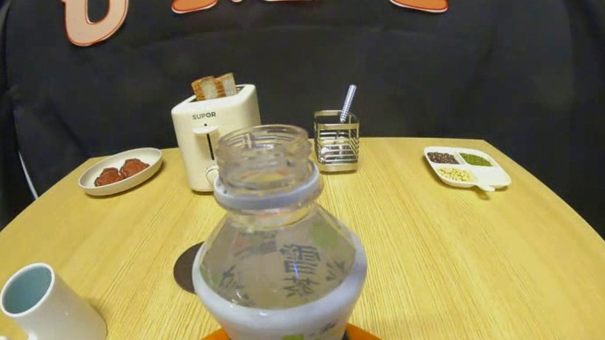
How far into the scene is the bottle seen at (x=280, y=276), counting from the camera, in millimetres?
Approximately 75 millimetres.
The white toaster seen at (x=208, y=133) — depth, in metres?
Approximately 0.382 metres.
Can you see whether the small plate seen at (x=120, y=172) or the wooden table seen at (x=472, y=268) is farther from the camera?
The small plate.
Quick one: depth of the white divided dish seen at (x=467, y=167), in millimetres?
Approximately 454 millimetres.
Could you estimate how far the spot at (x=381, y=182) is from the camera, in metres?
Approximately 0.452 metres.
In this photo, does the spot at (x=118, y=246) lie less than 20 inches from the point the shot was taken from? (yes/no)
Yes.
